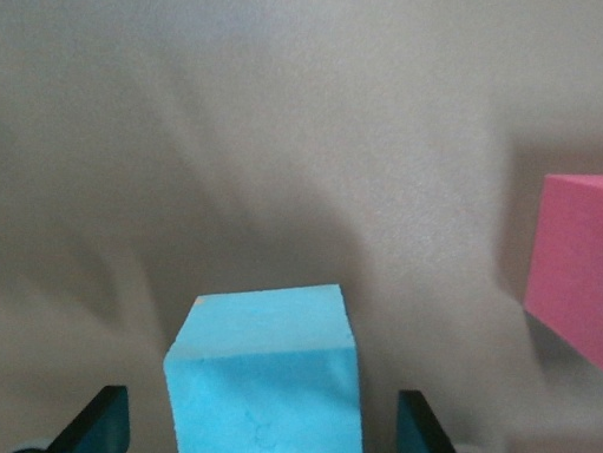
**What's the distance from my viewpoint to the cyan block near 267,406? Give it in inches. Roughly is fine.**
5

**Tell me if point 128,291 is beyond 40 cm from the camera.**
No

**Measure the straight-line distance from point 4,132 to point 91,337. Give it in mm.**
92

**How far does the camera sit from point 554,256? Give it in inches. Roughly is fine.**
7

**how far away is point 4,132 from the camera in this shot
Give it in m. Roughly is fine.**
0.18

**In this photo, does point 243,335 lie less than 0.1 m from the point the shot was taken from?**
No

